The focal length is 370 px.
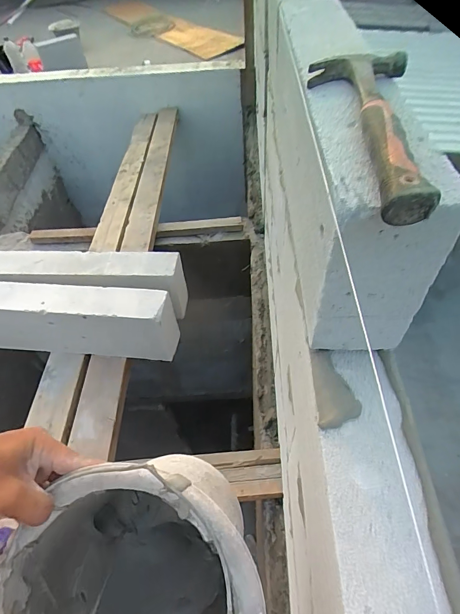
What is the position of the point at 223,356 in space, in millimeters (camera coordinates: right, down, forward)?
(-37, 288, 2138)

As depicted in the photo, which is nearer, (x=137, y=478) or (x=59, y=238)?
(x=137, y=478)

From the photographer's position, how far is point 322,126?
0.353 meters

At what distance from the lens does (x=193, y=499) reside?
0.298m

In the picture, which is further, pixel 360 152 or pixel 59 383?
pixel 59 383

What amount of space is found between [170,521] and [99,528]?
9.5 cm

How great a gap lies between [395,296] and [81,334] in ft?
2.856

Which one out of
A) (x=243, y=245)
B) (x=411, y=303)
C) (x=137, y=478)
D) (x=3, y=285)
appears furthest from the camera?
(x=243, y=245)

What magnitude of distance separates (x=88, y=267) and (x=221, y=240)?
0.628 metres

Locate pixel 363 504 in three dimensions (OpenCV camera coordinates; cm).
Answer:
(12.1, 17.8, 33.0)

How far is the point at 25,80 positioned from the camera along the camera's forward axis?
2.059 m

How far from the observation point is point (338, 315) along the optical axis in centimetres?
37.1

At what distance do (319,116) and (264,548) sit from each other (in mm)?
869

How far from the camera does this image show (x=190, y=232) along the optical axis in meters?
1.515

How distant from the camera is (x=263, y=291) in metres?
1.301

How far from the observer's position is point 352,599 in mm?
288

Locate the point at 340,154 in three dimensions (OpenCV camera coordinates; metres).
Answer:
(0.097, -0.134, 0.320)

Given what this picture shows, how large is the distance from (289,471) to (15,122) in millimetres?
2484

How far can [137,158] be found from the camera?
1.832 m

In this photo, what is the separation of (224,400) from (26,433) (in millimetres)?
2417

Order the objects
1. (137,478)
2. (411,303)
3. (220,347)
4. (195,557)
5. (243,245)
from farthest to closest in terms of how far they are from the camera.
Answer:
(220,347), (243,245), (195,557), (411,303), (137,478)

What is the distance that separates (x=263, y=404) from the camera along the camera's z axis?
3.434 ft

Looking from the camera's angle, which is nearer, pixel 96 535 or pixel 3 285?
pixel 96 535
